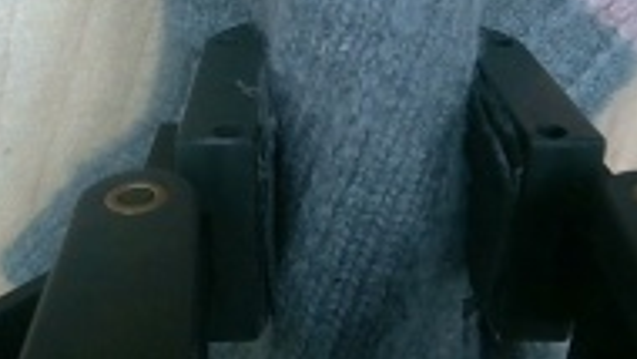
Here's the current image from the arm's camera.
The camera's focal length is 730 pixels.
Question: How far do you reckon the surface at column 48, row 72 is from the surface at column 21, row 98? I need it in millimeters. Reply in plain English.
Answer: Measured point to point, the surface at column 48, row 72 and the surface at column 21, row 98 are 7 mm apart.

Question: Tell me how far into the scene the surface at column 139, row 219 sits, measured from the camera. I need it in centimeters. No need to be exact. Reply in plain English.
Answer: Relative to the camera, the surface at column 139, row 219 sits at a depth of 7 cm.

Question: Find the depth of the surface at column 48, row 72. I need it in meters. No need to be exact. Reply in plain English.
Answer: The surface at column 48, row 72 is at a depth of 0.13 m.

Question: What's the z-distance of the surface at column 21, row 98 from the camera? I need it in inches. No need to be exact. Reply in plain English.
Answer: Looking through the camera, the surface at column 21, row 98 is about 5 in away.

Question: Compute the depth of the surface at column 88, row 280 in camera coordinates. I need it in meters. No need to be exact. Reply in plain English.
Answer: The distance between the lens and the surface at column 88, row 280 is 0.06 m.

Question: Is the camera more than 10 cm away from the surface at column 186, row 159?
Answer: no

